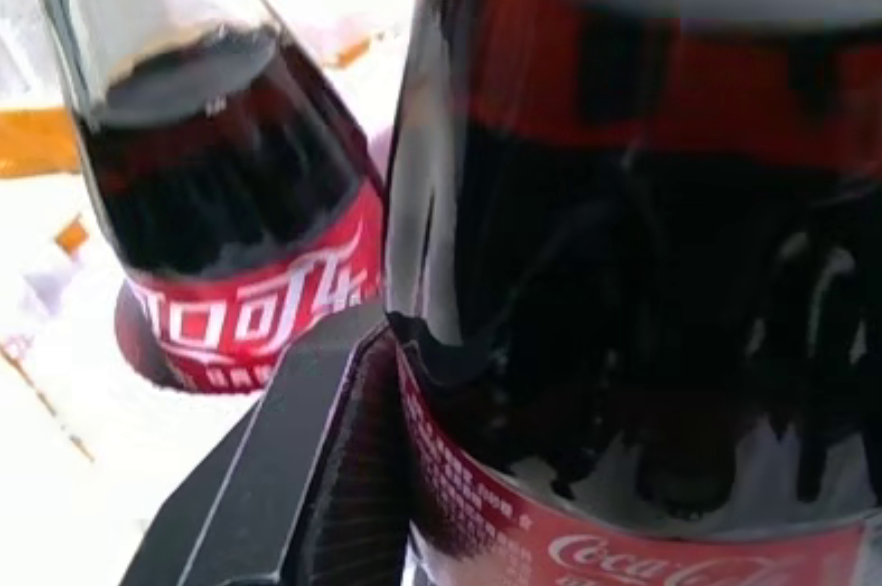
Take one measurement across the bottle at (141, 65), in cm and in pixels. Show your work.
Actual size ~ 3.5 cm
Edge pixels: (68, 100), (266, 6)
Size in pixels = sqrt((266 - 68)**2 + (100 - 6)**2) = 219 px
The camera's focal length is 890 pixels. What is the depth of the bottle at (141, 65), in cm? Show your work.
Depth = focal length * actual size / size in pixels = 890 * 3.5 / 219 = 14.2 cm
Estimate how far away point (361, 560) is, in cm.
7.0
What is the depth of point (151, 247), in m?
0.149
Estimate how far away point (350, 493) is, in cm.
6.8
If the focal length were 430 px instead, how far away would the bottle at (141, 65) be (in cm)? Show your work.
Depth = focal length * actual size / size in pixels = 430 * 3.5 / 219 = 6.9 cm
